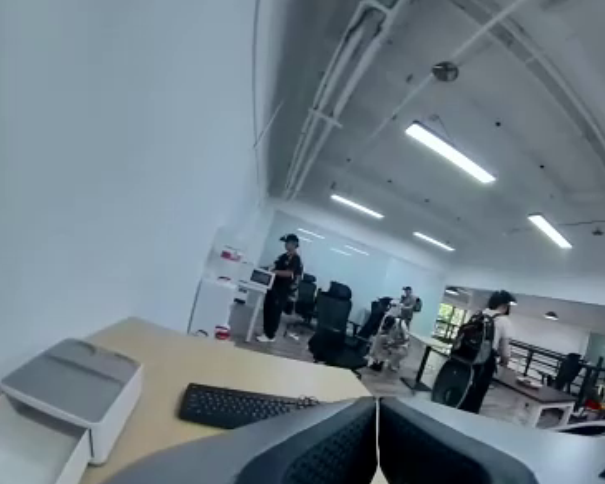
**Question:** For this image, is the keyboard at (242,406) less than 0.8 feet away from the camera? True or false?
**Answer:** false

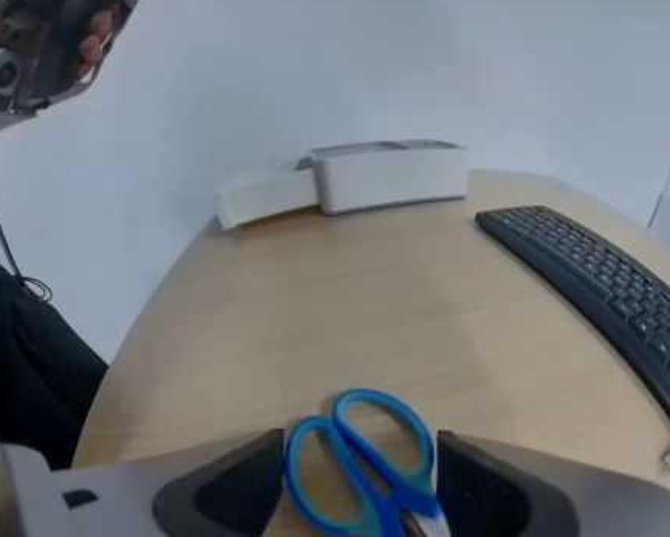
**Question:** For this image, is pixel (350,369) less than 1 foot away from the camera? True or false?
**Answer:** true

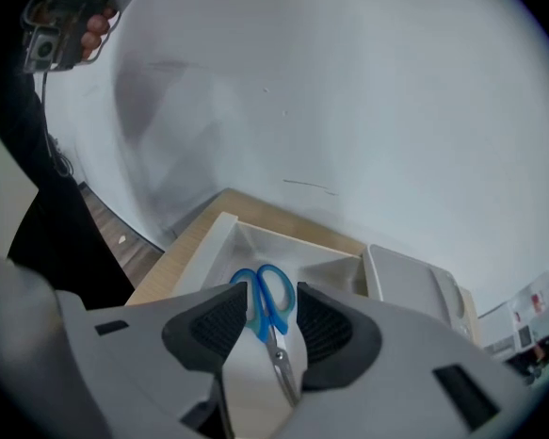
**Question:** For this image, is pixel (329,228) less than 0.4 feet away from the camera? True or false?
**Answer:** false

